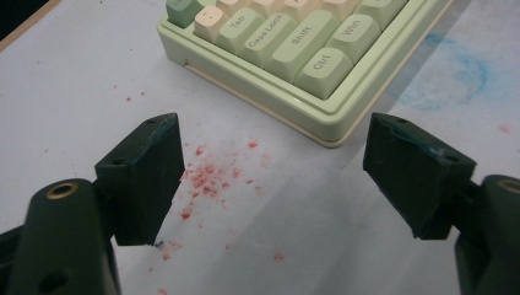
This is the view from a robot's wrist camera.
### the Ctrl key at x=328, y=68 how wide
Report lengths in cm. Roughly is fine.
2 cm

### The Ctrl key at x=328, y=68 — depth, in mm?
116 mm

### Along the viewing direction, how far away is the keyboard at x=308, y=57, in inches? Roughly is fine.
5 in

